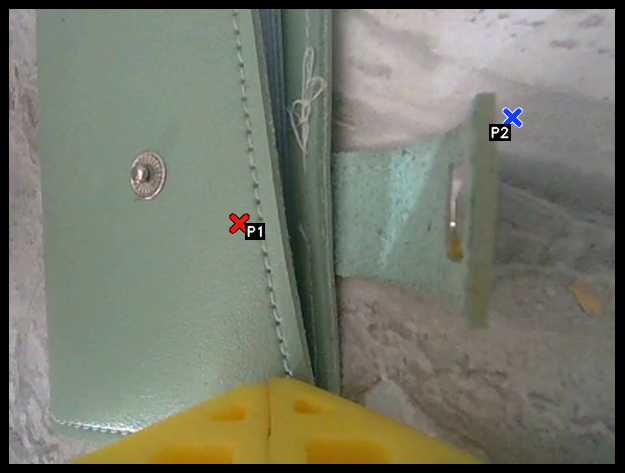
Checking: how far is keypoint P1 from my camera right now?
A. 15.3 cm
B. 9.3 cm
B.
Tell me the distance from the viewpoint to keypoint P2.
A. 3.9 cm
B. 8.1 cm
B.
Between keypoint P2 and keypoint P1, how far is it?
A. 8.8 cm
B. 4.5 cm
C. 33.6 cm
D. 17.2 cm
B.
